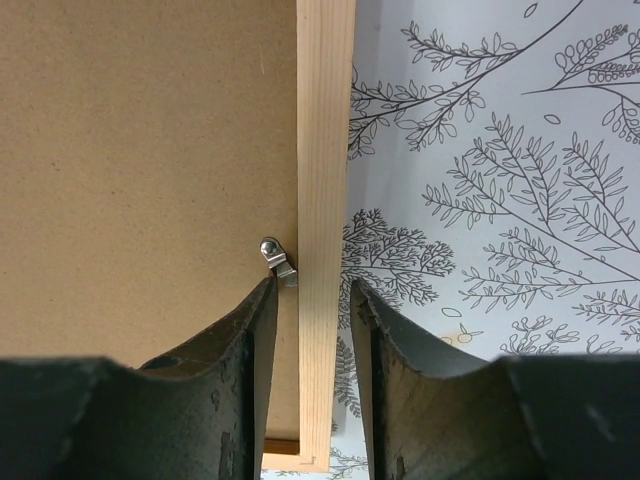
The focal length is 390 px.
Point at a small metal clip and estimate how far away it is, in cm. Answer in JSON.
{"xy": [272, 250], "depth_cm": 14.7}
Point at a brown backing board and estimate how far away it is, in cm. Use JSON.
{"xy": [147, 130], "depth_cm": 13.0}
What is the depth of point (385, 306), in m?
0.112
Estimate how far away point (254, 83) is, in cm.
12.1
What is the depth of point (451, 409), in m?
0.047
